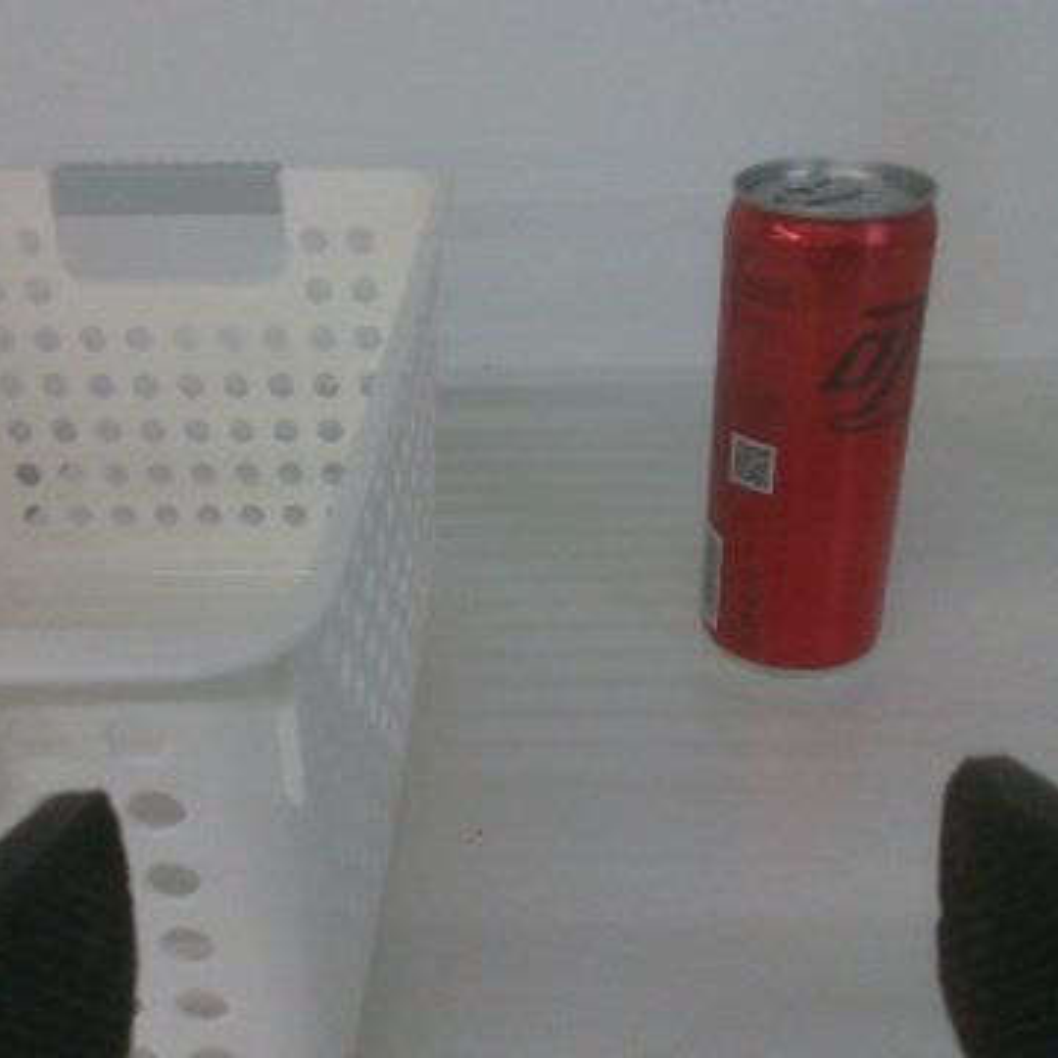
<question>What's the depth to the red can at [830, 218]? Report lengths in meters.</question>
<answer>0.330 m</answer>
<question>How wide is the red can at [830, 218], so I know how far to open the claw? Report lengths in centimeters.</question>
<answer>5.2 cm</answer>
